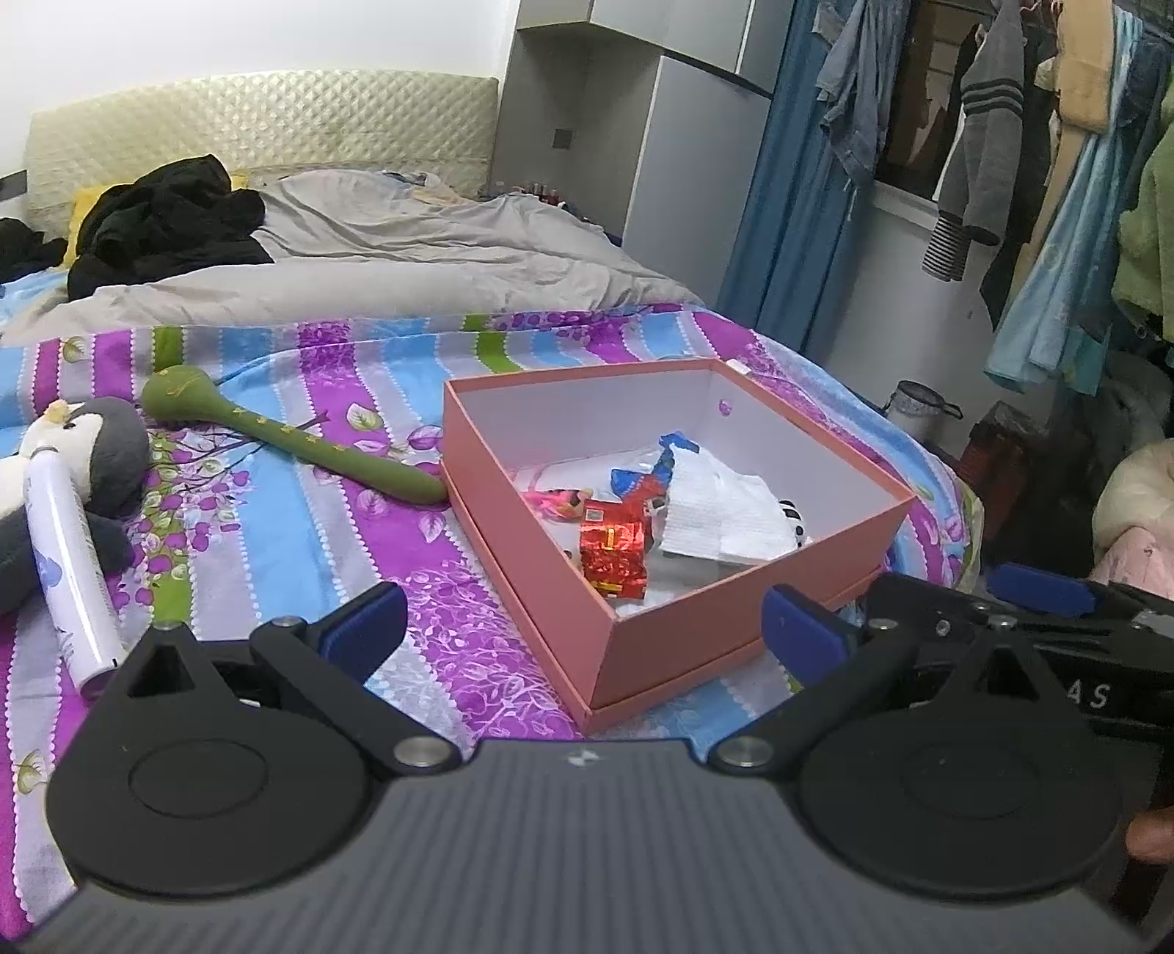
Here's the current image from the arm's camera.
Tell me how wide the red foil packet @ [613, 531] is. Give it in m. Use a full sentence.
Measured across, the red foil packet @ [613, 531] comes to 0.055 m.
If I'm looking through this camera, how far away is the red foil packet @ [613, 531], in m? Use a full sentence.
In this image, the depth of the red foil packet @ [613, 531] is roughly 0.481 m.
